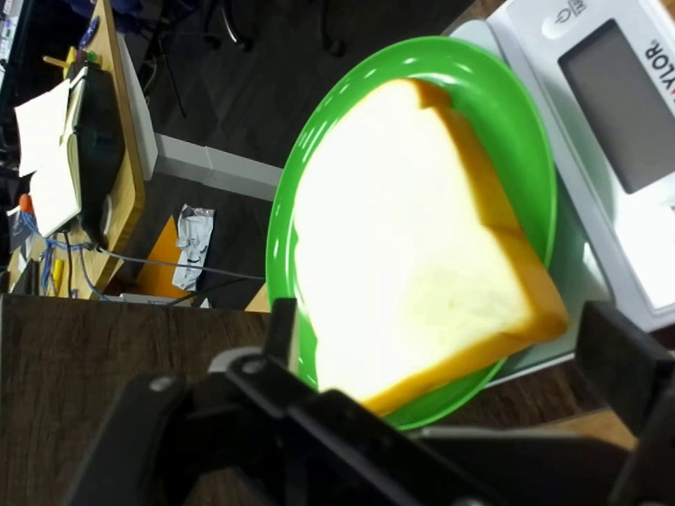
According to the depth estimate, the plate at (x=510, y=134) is 18.9 cm from the camera.
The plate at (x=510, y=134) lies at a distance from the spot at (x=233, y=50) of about 269.0 cm.
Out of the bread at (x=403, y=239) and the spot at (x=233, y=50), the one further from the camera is the spot at (x=233, y=50).
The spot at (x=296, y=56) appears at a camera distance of 213.0 cm.
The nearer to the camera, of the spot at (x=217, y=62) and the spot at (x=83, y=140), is the spot at (x=83, y=140).
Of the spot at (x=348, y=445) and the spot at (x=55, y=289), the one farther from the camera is the spot at (x=55, y=289).
